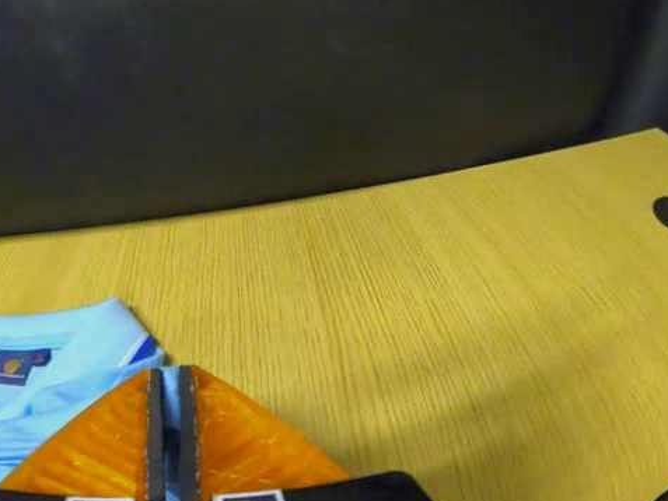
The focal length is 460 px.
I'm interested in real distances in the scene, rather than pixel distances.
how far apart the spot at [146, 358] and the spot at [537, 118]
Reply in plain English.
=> About 40.7 centimetres.
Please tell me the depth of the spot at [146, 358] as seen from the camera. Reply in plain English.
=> 22.9 centimetres, roughly.
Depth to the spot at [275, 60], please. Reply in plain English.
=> It's roughly 28.5 centimetres from the lens.
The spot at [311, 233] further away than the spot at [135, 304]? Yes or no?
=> yes
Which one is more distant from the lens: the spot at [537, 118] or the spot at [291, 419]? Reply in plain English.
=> I'd go with the spot at [537, 118].
